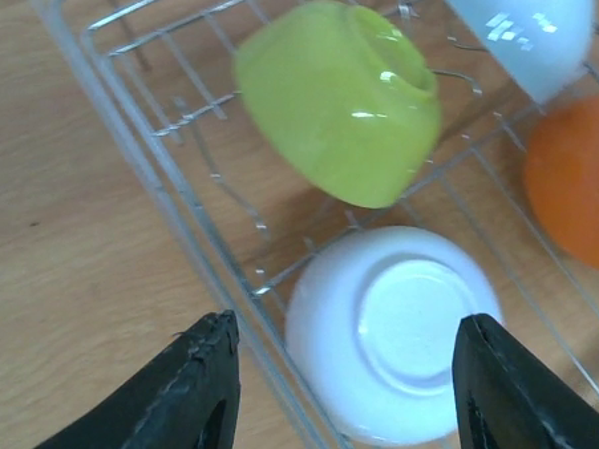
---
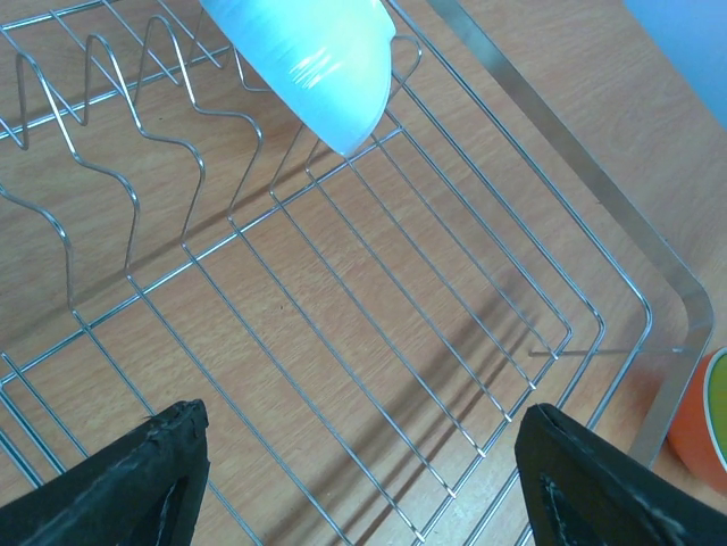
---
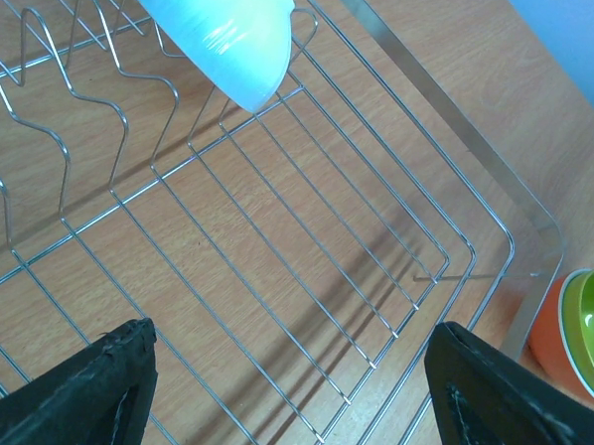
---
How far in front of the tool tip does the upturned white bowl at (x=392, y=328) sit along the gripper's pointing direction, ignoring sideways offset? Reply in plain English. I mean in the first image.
10.3 cm ahead.
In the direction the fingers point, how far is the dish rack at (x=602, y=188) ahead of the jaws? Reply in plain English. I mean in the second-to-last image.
It's 18.2 cm.
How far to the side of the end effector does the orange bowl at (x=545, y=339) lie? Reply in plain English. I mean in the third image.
Best guess: 21.5 cm right.
